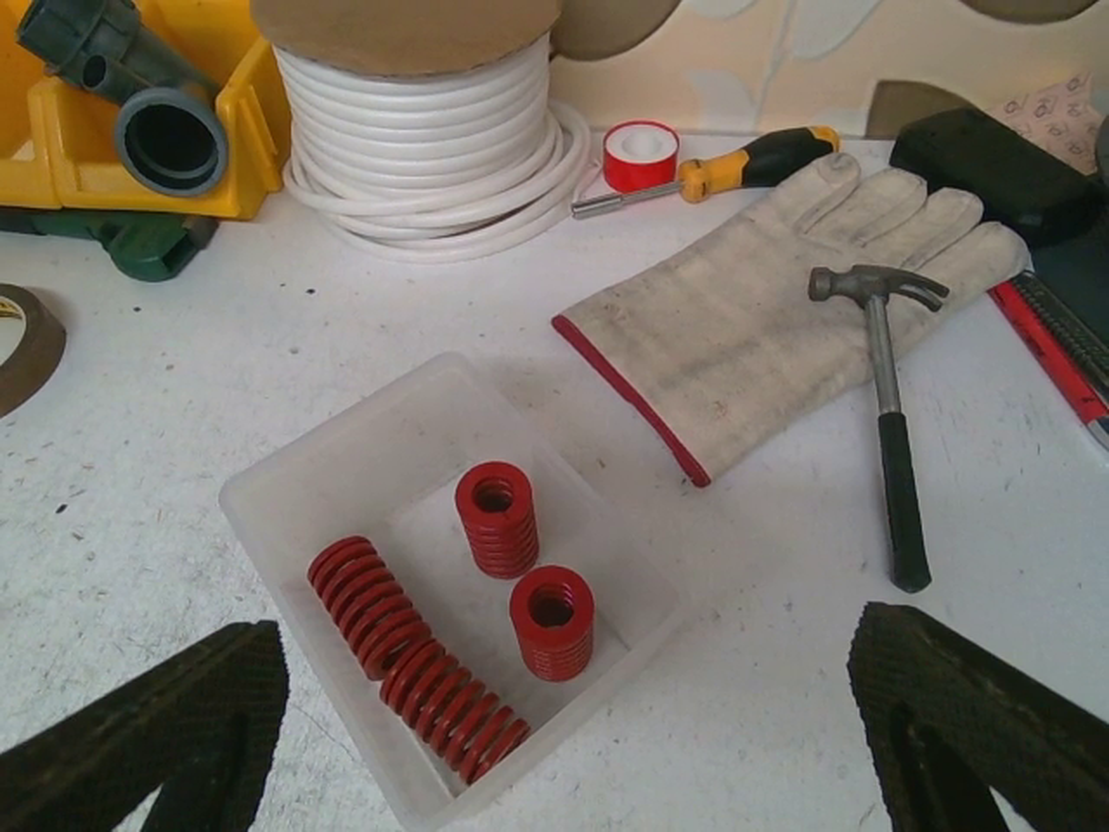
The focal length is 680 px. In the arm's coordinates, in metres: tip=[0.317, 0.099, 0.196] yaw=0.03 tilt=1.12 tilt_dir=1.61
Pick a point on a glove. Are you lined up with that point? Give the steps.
Glove: at (778, 311)
Spot straight below the gripper: (569, 816)
Gap right in the picture ≈ 0.114 m
Gap up in the picture ≈ 0.232 m
Picture right, in the arm's axes = (cos(yaw), sin(yaw)) = (cos(0.03), sin(0.03)) = (1.000, 0.030)
Picture up, in the arm's axes = (-sin(yaw), cos(yaw)) = (-0.030, 1.000)
Move = gap right × picture right + gap up × picture up = 0.114 × (1.000, 0.030) + 0.232 × (-0.030, 1.000) = (0.107, 0.235) m
Target = tip + move = (0.317, 0.099) + (0.107, 0.235) = (0.424, 0.334) m
Length of the move = √(0.107² + 0.235²) = 0.258 m
Lined up (within 0.02 m)? 0.258 ≥ 0.02, so no
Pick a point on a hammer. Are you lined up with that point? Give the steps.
Hammer: at (888, 416)
Spot straight below the gripper: (569, 816)
Gap right in the picture ≈ 0.150 m
Gap up in the picture ≈ 0.159 m
Picture right, in the arm's axes = (cos(yaw), sin(yaw)) = (cos(0.03), sin(0.03)) = (1.000, 0.030)
Picture up, in the arm's axes = (-sin(yaw), cos(yaw)) = (-0.030, 1.000)
Move = gap right × picture right + gap up × picture up = 0.150 × (1.000, 0.030) + 0.159 × (-0.030, 1.000) = (0.145, 0.164) m
Target = tip + move = (0.317, 0.099) + (0.145, 0.164) = (0.462, 0.263) m
Length of the move = √(0.145² + 0.164²) = 0.219 m
Lined up (within 0.02 m)? 0.219 ≥ 0.02, so no
